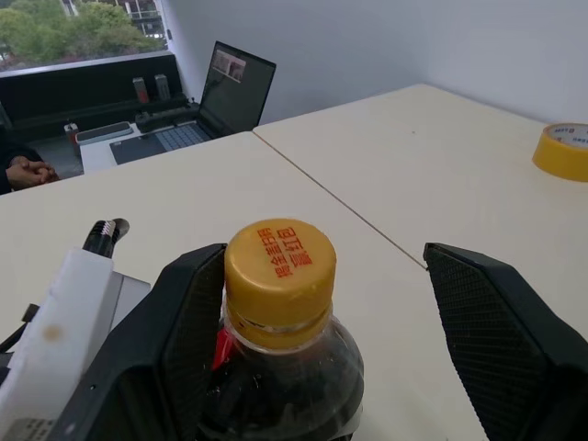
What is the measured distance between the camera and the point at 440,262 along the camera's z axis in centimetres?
9.6

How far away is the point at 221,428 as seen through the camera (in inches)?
3.98

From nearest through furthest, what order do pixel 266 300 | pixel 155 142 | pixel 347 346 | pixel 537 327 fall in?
1. pixel 537 327
2. pixel 266 300
3. pixel 347 346
4. pixel 155 142

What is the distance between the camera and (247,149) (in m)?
0.558

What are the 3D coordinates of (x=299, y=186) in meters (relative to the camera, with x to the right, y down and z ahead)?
(0.010, -0.045, 0.463)

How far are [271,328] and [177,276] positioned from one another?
28 millimetres

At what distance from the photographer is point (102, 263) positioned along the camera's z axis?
10.8 cm

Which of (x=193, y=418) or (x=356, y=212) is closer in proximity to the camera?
(x=193, y=418)

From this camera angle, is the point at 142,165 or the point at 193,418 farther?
the point at 142,165

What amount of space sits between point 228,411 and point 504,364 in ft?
0.236

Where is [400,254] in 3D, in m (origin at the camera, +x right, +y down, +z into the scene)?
(0.105, 0.032, 0.352)

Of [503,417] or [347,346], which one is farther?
[347,346]

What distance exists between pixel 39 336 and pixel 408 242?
332 mm

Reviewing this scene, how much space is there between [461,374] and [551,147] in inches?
19.03

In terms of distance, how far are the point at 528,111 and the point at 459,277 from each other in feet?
2.159

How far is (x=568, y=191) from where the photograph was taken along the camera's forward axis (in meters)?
0.427

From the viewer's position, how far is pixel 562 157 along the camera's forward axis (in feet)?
1.453

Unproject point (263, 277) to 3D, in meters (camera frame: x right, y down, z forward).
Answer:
(-0.007, 0.013, 0.083)

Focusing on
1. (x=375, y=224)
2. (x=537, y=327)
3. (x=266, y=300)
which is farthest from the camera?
(x=375, y=224)

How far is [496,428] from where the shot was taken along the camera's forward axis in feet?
0.230

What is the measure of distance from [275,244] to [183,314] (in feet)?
0.102

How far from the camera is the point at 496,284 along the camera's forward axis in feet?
0.237

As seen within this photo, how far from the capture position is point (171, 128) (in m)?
1.006
